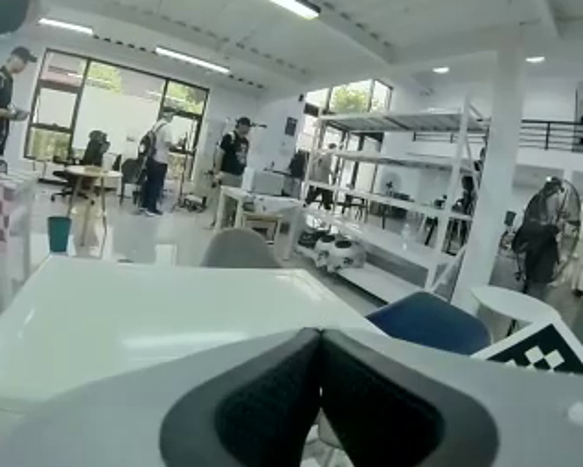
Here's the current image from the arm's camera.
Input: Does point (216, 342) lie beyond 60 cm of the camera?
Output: No
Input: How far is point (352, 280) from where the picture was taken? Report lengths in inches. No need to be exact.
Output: Roughly 109 in
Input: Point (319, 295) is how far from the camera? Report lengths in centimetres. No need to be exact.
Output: Roughly 42 cm
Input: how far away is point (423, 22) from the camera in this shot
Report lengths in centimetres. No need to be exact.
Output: Roughly 221 cm
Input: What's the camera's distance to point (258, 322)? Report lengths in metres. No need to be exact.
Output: Roughly 0.32 m
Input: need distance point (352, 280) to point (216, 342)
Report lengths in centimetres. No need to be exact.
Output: Roughly 263 cm
